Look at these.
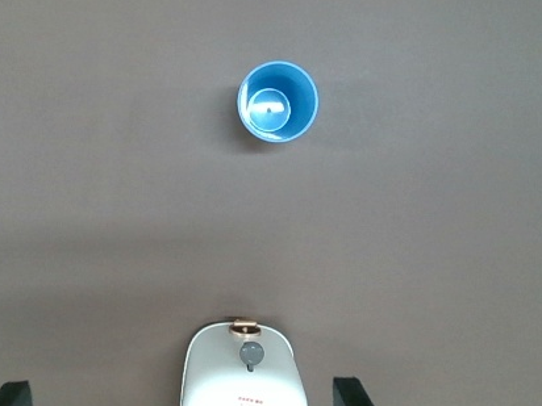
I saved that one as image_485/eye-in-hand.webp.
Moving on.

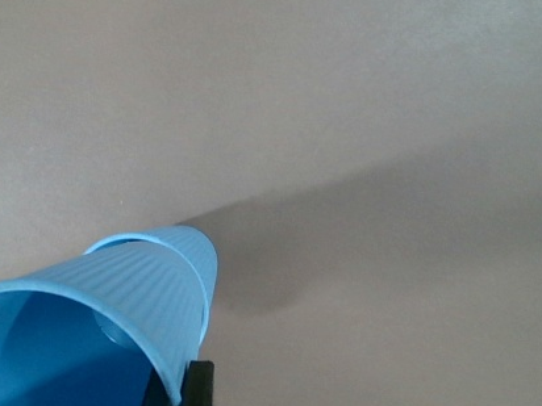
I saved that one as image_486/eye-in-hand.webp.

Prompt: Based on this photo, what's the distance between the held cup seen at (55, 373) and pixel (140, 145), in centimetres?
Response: 21.0

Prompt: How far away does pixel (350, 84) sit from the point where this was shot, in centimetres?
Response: 35.7

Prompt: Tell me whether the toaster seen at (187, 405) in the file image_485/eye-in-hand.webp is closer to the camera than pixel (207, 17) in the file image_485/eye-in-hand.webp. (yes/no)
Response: yes

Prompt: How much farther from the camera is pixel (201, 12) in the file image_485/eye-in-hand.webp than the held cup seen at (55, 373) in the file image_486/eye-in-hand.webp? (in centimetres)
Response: 42.4

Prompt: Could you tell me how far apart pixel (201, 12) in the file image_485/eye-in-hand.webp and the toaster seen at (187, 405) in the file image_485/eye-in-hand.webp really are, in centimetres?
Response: 45.3

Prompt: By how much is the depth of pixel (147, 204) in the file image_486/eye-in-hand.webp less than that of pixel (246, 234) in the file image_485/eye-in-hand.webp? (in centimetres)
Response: 27.3

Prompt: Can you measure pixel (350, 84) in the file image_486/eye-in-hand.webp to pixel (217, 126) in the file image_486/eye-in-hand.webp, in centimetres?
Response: 9.7

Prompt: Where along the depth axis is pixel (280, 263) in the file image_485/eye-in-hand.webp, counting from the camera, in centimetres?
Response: 65.7

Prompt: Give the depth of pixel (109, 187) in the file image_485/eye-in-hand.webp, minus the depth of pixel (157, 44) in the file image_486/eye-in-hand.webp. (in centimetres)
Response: 26.8

